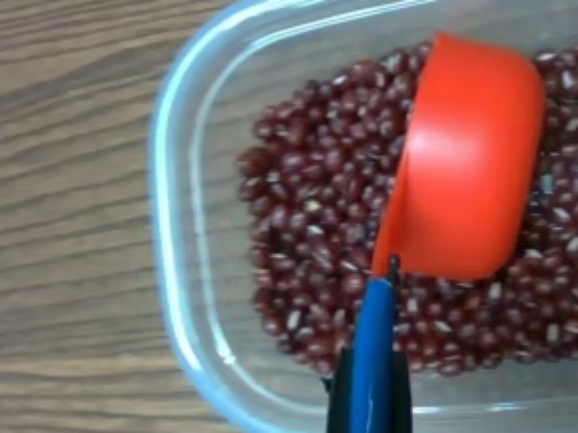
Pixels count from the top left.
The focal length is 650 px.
Query: Could you estimate how far the orange-red scoop is from the camera?
Result: approx. 15.6 centimeters
Query: What's the minimum gripper opening that fits around the orange-red scoop?
Result: approx. 3.2 centimeters
Query: Need to know how long the orange-red scoop is before moving on.
Result: approx. 6.0 centimeters
